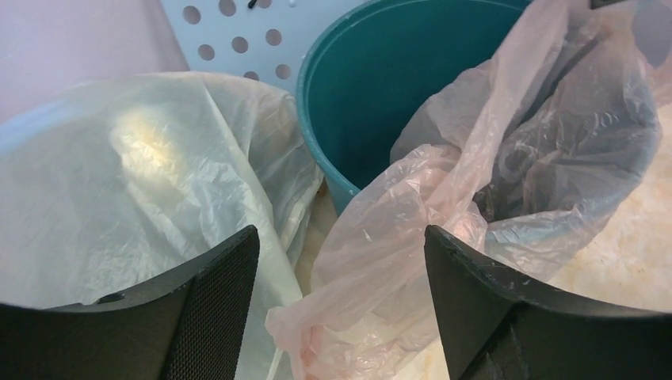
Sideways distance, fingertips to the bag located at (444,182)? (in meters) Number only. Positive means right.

0.051

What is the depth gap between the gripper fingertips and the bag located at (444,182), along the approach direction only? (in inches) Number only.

1.2

